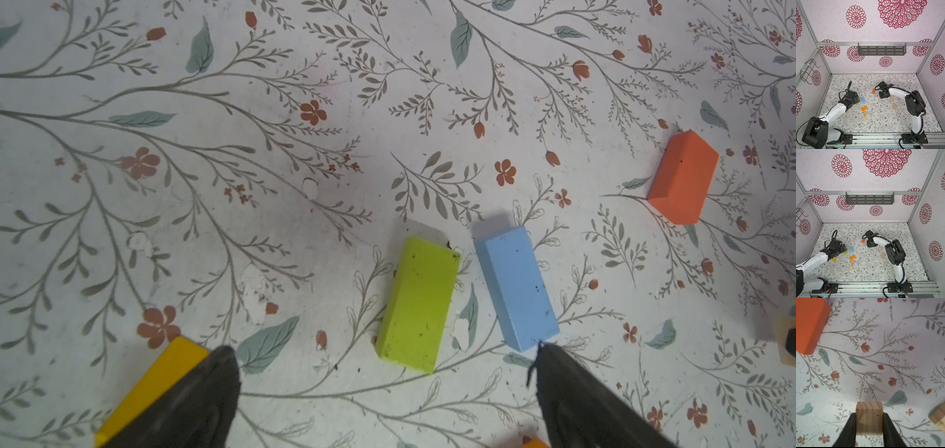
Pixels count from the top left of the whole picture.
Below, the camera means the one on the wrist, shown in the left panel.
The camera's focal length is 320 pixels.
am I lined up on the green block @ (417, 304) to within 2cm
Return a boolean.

False

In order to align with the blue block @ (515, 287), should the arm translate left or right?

Right

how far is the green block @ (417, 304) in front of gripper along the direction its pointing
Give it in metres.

Approximately 0.062m

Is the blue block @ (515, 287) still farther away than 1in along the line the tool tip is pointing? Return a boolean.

True

